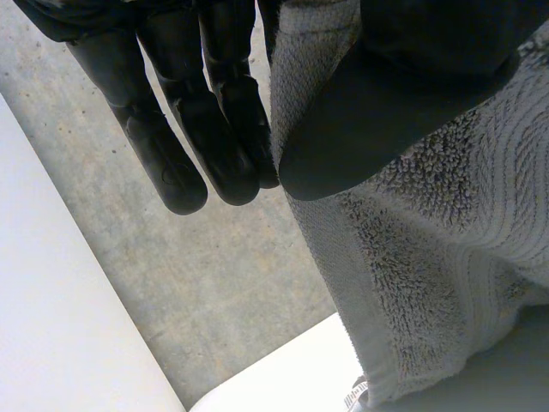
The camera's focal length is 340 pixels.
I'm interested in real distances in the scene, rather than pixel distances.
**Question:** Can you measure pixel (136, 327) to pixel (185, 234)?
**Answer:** The vector from pixel (136, 327) to pixel (185, 234) has a length of 19.0 centimetres.

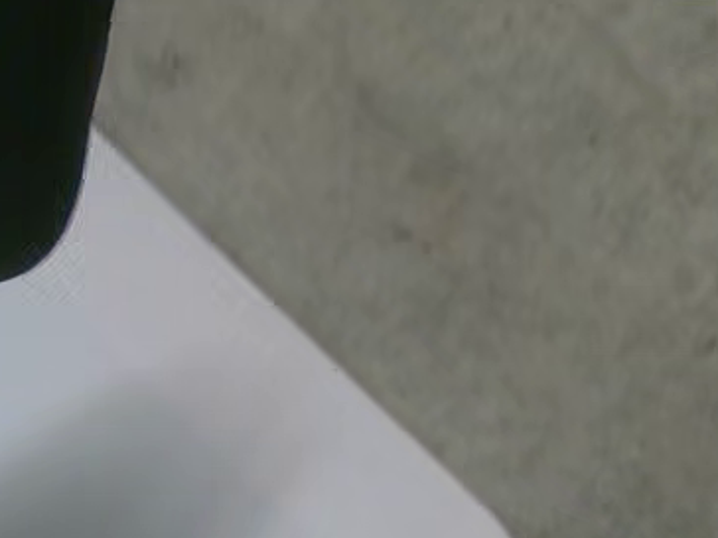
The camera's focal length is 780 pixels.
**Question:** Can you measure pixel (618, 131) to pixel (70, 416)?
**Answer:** The vector from pixel (618, 131) to pixel (70, 416) has a length of 36.4 centimetres.

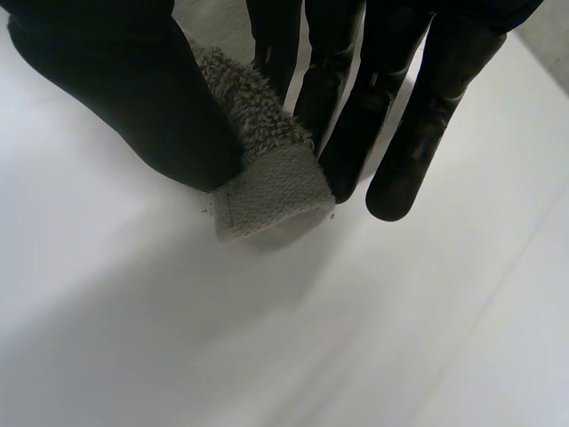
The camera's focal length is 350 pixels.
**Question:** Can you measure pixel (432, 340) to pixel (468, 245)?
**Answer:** The vector from pixel (432, 340) to pixel (468, 245) has a length of 9.1 centimetres.

